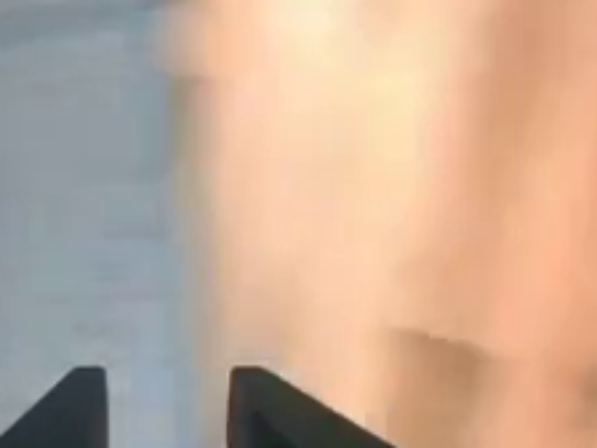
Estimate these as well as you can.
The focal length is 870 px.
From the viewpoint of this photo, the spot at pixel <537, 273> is 34.4 centimeters away.
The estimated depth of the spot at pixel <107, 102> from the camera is 37.1 centimeters.
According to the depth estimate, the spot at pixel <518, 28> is 37.9 centimeters from the camera.
